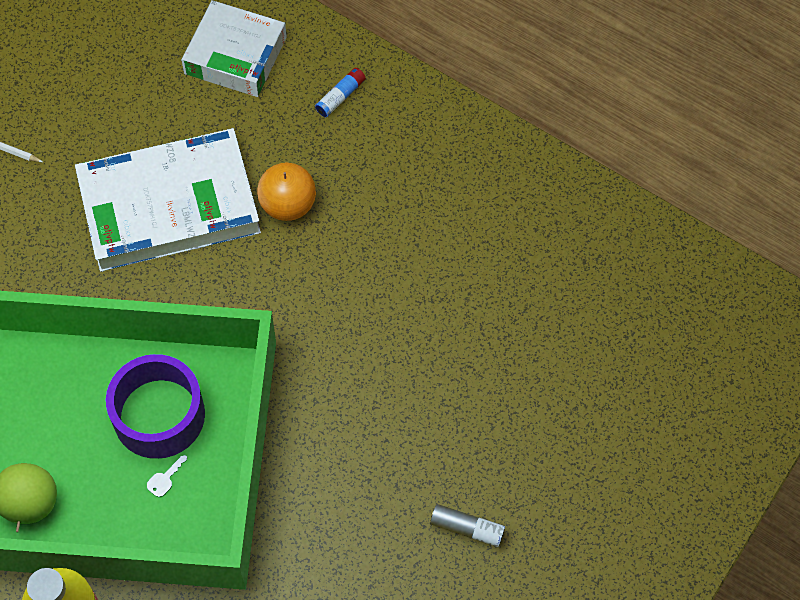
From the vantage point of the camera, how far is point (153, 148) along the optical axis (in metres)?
1.660

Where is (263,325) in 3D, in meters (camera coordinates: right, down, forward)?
(-0.134, 0.025, 1.519)

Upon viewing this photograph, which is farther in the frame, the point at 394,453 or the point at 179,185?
the point at 179,185

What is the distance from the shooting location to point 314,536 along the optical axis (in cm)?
150.4

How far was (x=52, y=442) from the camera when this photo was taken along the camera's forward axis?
1.539 m

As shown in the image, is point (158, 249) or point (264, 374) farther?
point (158, 249)

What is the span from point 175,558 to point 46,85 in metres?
0.598

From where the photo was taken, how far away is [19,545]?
4.654 feet

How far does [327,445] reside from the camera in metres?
1.545

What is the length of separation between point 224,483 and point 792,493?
3.771 feet

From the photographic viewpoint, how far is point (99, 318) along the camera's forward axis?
1.548 m

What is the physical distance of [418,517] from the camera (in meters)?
1.513

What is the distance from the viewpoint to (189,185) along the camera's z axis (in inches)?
64.61

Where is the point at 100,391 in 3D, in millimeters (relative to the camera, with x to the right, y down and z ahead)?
(-302, 92, 1564)

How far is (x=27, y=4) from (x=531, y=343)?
70.3 centimetres

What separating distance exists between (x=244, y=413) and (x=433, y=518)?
0.723 ft
